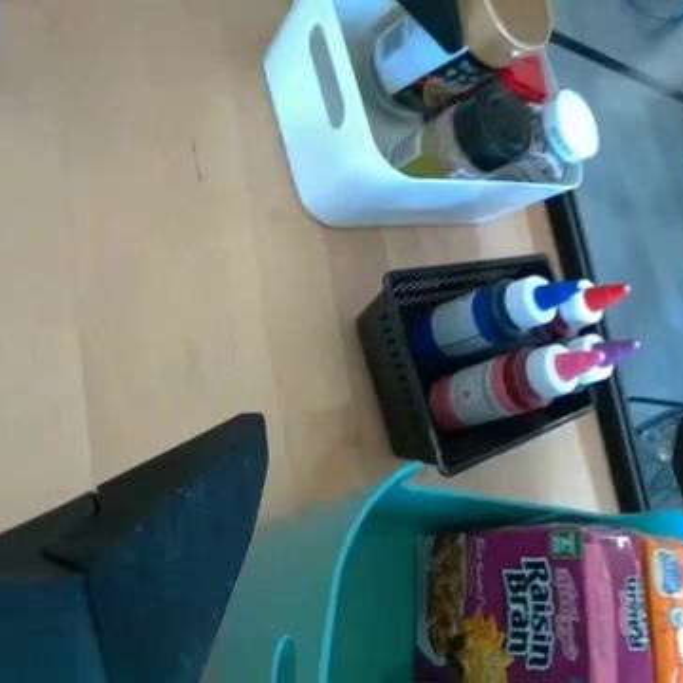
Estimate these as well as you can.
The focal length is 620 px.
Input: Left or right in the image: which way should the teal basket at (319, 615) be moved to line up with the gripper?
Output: right
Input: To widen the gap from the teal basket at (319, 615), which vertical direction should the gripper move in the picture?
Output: up
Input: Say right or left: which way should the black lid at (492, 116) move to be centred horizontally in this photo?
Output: left
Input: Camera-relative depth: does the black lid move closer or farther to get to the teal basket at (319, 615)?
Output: closer
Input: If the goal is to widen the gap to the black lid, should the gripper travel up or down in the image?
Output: down
